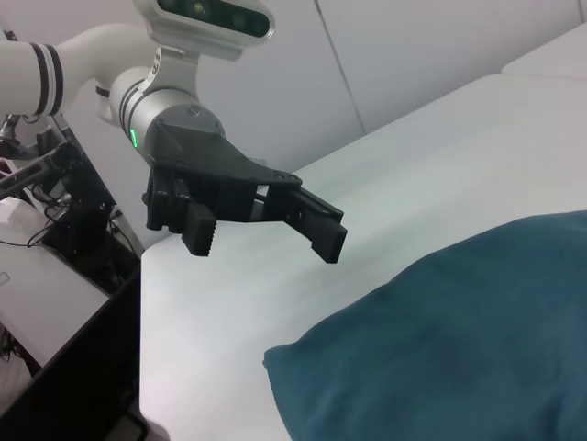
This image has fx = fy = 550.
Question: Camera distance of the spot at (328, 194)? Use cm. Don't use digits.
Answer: Sixty-nine centimetres

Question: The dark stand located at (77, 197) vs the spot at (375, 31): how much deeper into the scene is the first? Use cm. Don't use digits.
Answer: Seventy-six centimetres

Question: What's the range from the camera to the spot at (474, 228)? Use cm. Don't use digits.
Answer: Forty-seven centimetres

